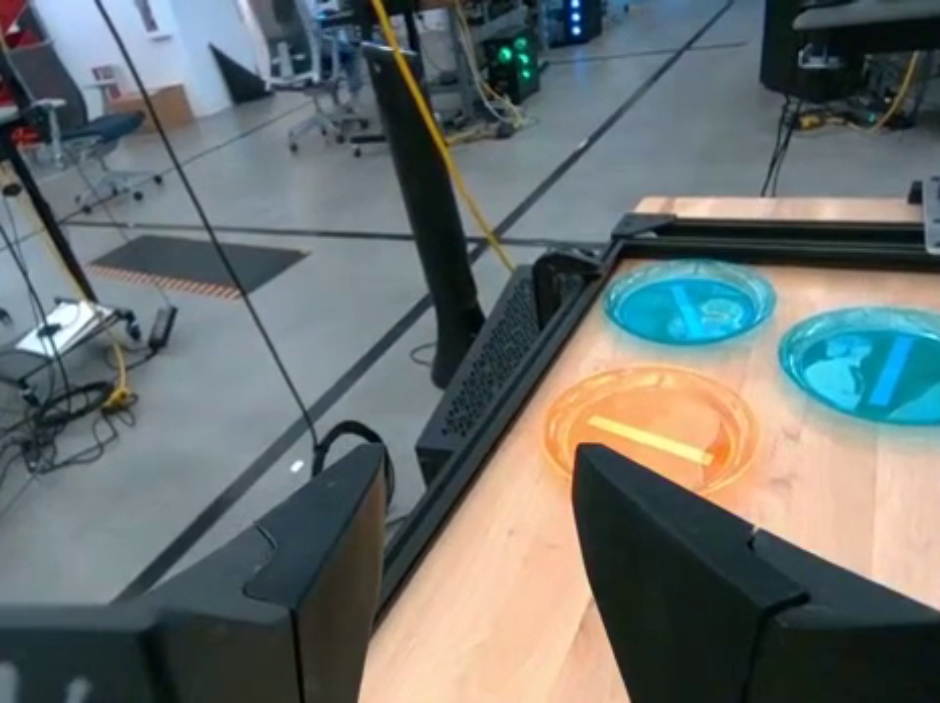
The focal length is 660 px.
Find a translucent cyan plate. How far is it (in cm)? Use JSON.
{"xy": [684, 302], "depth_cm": 64.4}
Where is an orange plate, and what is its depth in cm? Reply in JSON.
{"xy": [655, 413], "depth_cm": 52.5}
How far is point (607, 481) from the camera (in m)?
0.090
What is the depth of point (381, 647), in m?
0.399
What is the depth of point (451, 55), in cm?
492.1
